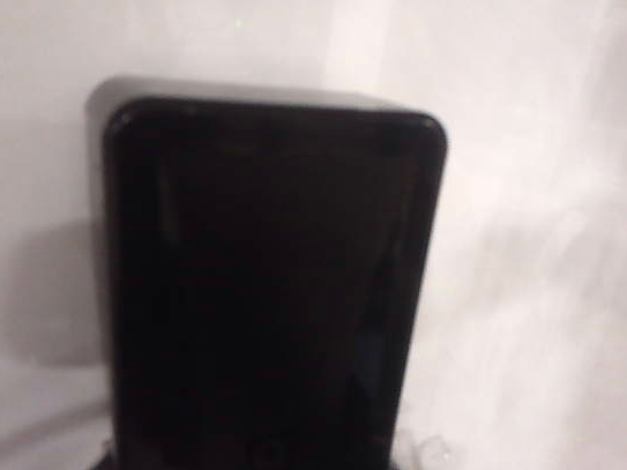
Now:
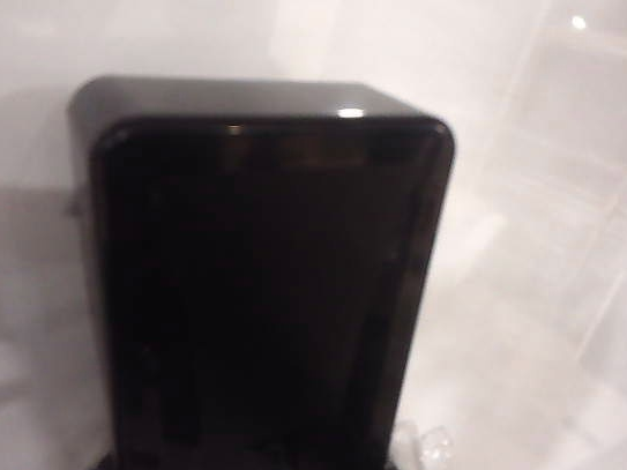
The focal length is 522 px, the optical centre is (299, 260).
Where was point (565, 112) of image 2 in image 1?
out of view
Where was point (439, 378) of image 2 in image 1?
[583, 370]
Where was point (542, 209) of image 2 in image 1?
out of view
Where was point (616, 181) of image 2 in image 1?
out of view
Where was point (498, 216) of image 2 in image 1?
out of view
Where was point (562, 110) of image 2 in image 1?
out of view
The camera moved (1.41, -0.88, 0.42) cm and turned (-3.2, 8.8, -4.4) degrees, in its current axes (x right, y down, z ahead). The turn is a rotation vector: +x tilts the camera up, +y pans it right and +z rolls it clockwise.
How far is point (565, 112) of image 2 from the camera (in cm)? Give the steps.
Same point in image 1: out of view, so can't triangulate
Depth ≈ 15.0 cm
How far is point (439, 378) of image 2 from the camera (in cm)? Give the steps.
Same point in image 1: (583, 370)
Lens distortion: small
Corrected for the turn = (583, 370) rotated by (3.2, -8.8, 4.4) degrees = (477, 351)
Parallax in x = 477 - 439 = 38 px
Pixels from centre = 477 - 299 = 178 px
Depth = (focal length * move right - pixels from centre * move ahead) / parallax = (522 * 1.41 - 178 * 0.42) / 38 = (736.02 - 74.76) / 38 = 661.26 / 38 = 17.4 cm
